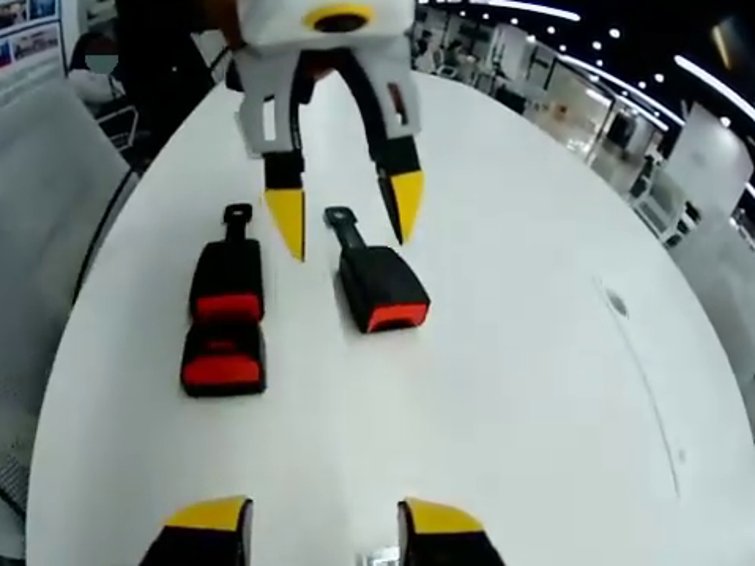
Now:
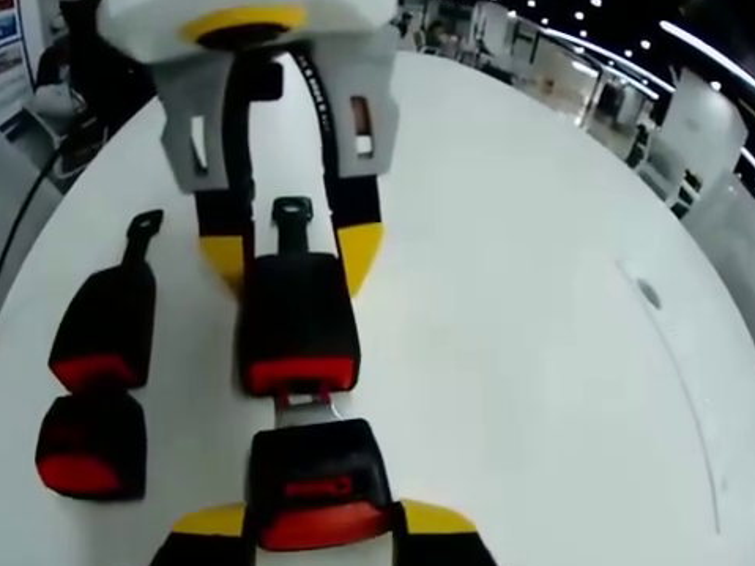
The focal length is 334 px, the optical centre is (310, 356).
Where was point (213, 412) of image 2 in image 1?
[313, 342]
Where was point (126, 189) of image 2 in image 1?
[207, 182]
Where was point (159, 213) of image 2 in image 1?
[249, 206]
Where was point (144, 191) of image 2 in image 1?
[225, 186]
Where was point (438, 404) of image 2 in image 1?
[458, 350]
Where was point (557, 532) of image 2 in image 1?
[542, 443]
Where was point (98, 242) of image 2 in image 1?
[192, 220]
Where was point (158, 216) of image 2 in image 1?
[248, 208]
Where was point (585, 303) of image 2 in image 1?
[563, 300]
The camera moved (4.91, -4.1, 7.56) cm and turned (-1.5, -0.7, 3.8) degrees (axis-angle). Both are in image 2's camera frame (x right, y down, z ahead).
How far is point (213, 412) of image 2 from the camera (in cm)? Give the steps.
Same point in image 1: (313, 342)
Lens distortion: small
With the camera's turn undone = (313, 342) rotated by (1.5, 0.7, -3.8) degrees = (316, 333)
Disparity in x = 316 - 213 = 103 px
Pixels from centre = 316 - 310 = 6 px
Depth = (focal length * move right - pixels from centre * move ahead) / disparity = (334 * 4.91 - 6 * 7.56) / 103 = (1639.94 - 45.36) / 103 = 1594.58 / 103 = 15.5 cm
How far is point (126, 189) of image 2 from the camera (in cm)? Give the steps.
Same point in image 1: (207, 182)
Lens distortion: too large to triangulate
Estimated depth ≈ 26.0 cm
